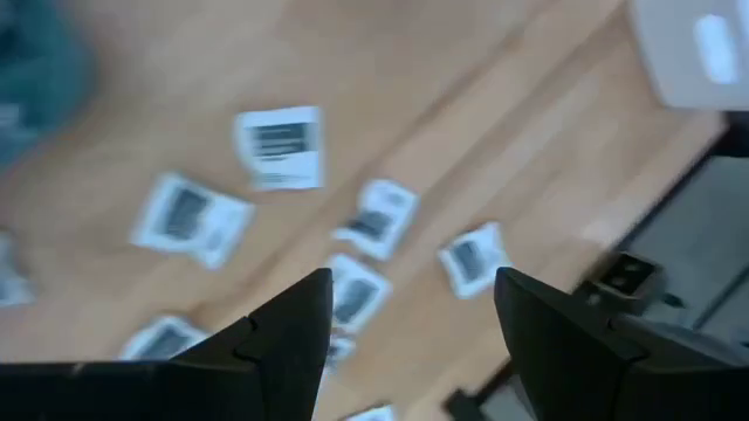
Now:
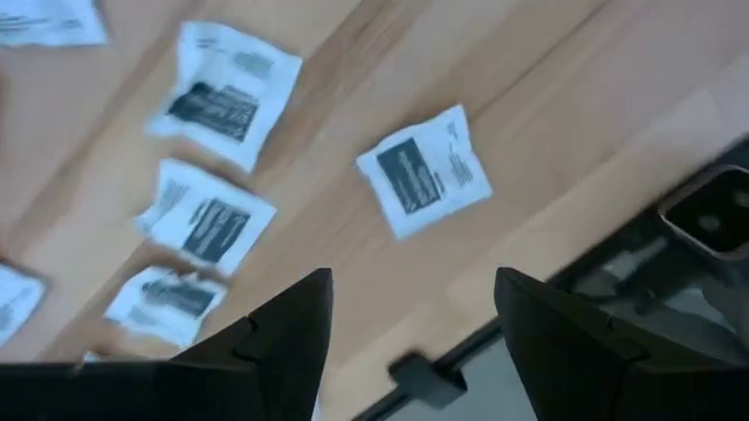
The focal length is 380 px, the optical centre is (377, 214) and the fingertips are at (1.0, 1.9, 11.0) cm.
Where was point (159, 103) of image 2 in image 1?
[341, 220]
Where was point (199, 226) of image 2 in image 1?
[346, 297]
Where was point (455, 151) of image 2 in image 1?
[492, 247]
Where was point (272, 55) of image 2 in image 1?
[405, 194]
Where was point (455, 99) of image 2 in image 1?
[491, 218]
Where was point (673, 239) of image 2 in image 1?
[603, 293]
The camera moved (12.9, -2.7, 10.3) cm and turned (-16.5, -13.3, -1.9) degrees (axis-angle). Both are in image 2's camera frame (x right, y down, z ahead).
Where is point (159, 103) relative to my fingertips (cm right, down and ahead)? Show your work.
In image 1: (341, 220)
Lens distortion: small
Without the rotation = (341, 220) rotated by (16.5, 13.3, 1.9) degrees = (432, 107)
Shift in x = 432 - 159 = 273 px
Pixels from centre = 432 - 377 = 55 px
Depth = (focal length * move right - pixels from centre * move ahead) / shift = (380 * 12.9 - 55 * 10.3) / 273 = (4902 - 566.5) / 273 = 4335.5 / 273 = 15.9 cm
Right of the camera = (x - centre x) * depth / focal length = (159 - 377) * 15.9 / 380 = -9.1 cm
Down from the camera = (y - centre y) * depth / focal length = (103 - 214) * 15.9 / 380 = -4.6 cm
Offset = (right, down, depth) - fingertips = (-9.1, -4.6, 15.9) - (1.0, 1.9, 11.0) = (-10.1, -6.5, 4.9) cm
Between the fingers? no
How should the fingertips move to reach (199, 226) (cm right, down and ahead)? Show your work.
In image 1: (346, 297)
Lens distortion: small
Without the rotation = (346, 297) rotated by (16.5, 13.3, 1.9) degrees = (434, 186)
Shift in x = 434 - 199 = 235 px
Pixels from centre = 434 - 377 = 57 px
Depth = (focal length * move right - pixels from centre * move ahead) / shift = (380 * 12.9 - 57 * 10.3) / 235 = (4902 - 587.1) / 235 = 4314.9 / 235 = 18.4 cm
Right of the camera = (x - centre x) * depth / focal length = (199 - 377) * 18.4 / 380 = -8.6 cm
Down from the camera = (y - centre y) * depth / focal length = (226 - 214) * 18.4 / 380 = 0.6 cm
Offset = (right, down, depth) - fingertips = (-8.6, 0.6, 18.4) - (1.0, 1.9, 11.0) = (-9.6, -1.3, 7.4) cm
Between the fingers? no
